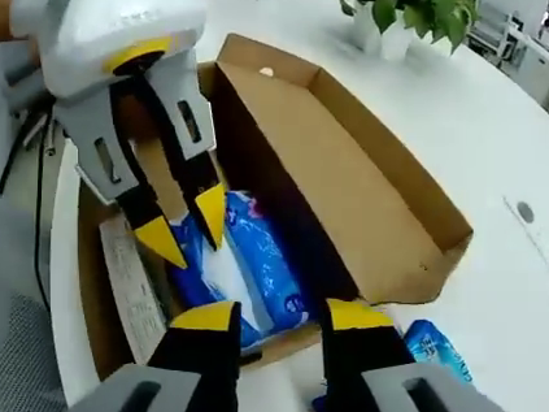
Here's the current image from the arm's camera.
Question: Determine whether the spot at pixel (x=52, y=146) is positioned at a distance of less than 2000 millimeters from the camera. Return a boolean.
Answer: True

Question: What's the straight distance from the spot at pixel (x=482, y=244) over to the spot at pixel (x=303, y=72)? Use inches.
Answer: Somewhere around 12.8 inches.

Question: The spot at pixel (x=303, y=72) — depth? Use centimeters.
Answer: That's 34.7 centimeters.

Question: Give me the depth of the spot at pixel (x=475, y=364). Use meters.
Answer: 0.176 meters.

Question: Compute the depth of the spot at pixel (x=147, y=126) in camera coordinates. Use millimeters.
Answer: It's about 299 millimeters away.

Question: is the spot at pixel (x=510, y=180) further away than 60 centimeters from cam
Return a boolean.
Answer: False

